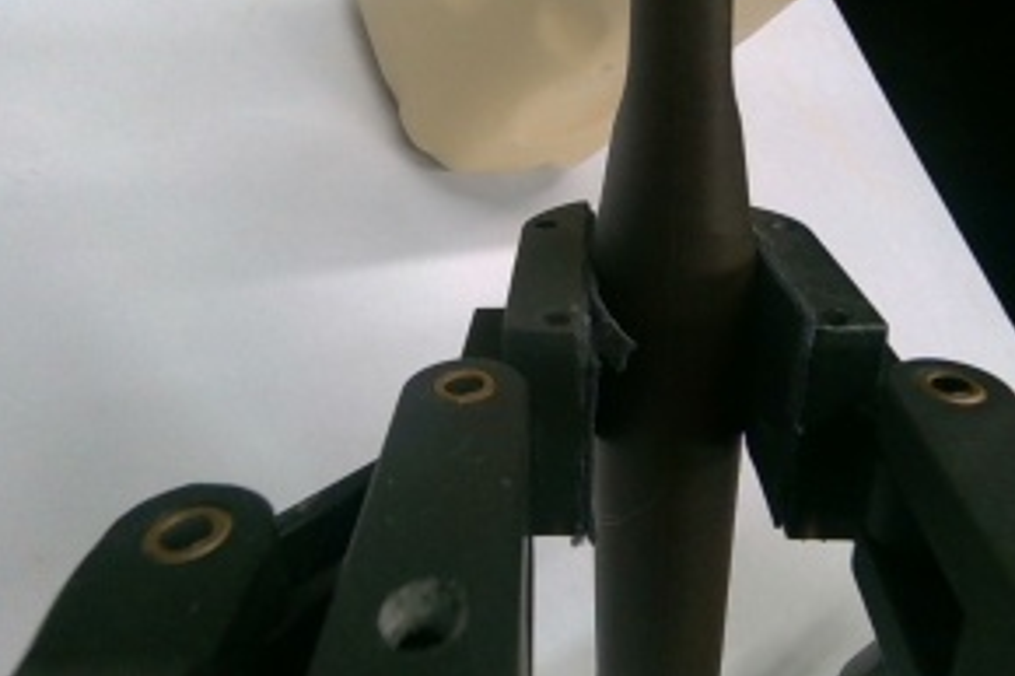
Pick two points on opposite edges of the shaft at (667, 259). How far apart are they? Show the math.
Actual size ~ 1.8 cm
Opposite edges: (596, 259), (754, 259)
Size in pixels = 754 - 596 = 158 px
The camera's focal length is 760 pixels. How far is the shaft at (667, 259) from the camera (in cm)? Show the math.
Distance = focal length * actual size / size in pixels = 760 * 1.8 / 158 = 8.7 cm
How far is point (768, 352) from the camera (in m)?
0.087
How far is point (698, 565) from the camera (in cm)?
9.6
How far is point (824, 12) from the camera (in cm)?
55.4
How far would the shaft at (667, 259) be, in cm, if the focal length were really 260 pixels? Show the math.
Distance = focal length * actual size / size in pixels = 260 * 1.8 / 158 = 3.0 cm
